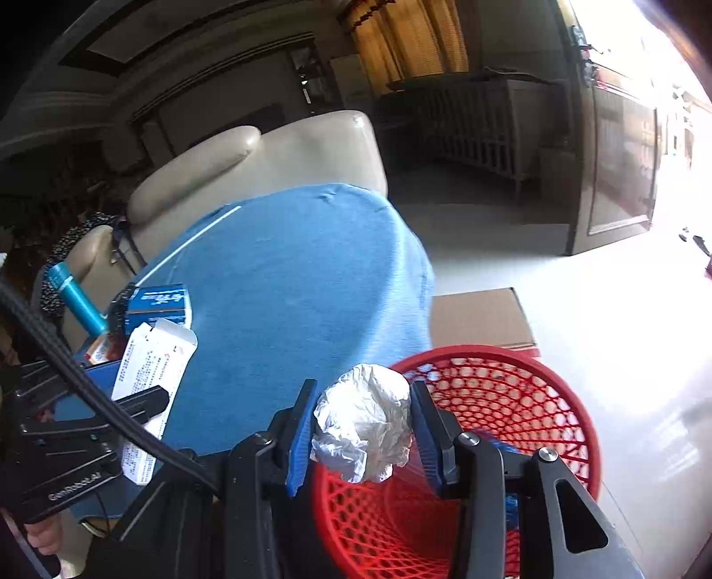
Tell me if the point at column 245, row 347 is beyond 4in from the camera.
yes
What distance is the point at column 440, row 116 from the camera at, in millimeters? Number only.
1717
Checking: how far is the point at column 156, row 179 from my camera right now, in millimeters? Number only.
620
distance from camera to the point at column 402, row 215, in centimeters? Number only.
174.2
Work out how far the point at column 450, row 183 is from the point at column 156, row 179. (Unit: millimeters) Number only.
2013
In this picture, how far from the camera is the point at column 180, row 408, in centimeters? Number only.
22.6
